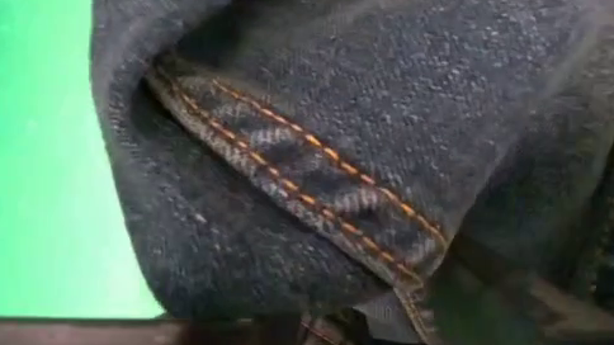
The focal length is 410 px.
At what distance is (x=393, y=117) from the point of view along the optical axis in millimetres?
67

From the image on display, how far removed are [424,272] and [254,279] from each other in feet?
0.09

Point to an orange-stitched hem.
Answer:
(401,288)

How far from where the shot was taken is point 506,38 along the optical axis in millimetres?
70

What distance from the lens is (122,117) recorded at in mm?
68

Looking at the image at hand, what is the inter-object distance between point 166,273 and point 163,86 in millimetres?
30

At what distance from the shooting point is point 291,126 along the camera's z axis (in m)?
0.07

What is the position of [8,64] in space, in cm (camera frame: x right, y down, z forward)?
(-12.0, -4.4, 16.5)

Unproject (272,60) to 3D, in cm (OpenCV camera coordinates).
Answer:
(-0.6, -2.0, 7.2)

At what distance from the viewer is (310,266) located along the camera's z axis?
6.5cm

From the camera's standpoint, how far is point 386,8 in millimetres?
72

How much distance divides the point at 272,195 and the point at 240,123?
13mm

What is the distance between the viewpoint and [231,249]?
63 mm

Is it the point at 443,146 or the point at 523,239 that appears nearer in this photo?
the point at 443,146

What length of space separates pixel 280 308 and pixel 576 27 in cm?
7.2

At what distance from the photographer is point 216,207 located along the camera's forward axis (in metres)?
0.07

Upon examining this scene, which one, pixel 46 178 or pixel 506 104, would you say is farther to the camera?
pixel 46 178

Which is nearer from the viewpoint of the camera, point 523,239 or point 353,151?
point 353,151
